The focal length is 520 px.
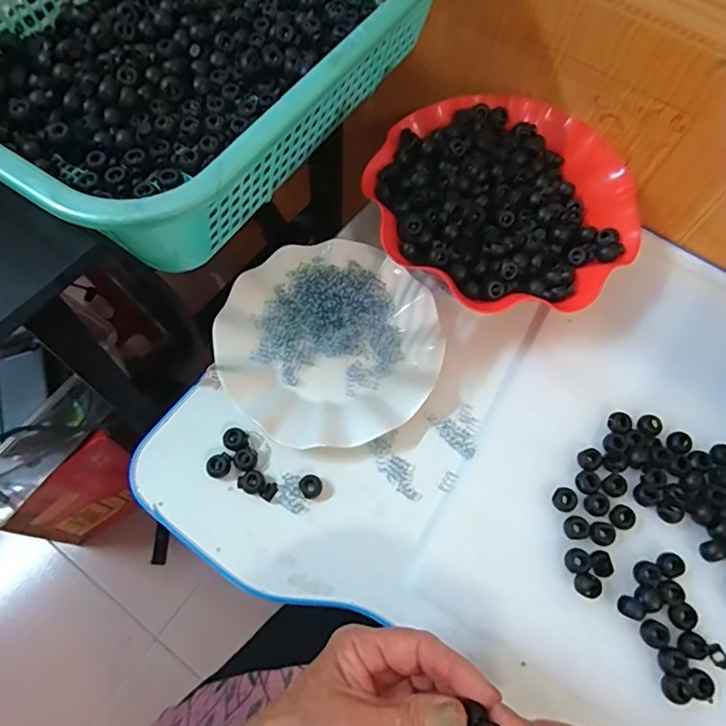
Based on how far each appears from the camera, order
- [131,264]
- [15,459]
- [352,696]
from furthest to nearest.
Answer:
1. [15,459]
2. [131,264]
3. [352,696]

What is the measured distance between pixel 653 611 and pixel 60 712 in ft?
3.859

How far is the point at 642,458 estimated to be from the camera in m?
0.398

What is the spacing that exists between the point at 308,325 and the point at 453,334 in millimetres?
129

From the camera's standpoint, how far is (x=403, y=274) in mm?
461

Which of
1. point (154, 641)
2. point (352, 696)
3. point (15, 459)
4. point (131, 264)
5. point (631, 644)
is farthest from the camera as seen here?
point (154, 641)

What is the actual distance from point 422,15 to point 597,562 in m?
0.441

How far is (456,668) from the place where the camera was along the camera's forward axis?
10.62 inches

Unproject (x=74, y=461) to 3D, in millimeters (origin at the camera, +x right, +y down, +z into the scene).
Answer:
(-402, 138, 725)

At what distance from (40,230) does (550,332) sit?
40.7cm

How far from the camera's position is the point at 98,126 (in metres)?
0.383

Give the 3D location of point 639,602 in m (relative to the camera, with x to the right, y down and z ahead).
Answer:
(0.191, 0.166, 0.360)

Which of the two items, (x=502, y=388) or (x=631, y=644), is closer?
(x=631, y=644)

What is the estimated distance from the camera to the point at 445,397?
0.436m

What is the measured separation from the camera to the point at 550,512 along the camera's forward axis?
1.274 feet

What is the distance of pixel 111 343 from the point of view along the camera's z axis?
2.062 feet

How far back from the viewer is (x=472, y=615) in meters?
0.367

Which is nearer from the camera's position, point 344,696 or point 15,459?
point 344,696

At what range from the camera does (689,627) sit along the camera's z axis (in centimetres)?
35.7

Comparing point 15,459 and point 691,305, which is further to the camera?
point 15,459

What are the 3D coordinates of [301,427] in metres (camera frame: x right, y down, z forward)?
(-0.047, 0.049, 0.398)

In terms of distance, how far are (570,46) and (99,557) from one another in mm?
1074

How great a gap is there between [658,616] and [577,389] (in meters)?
0.172
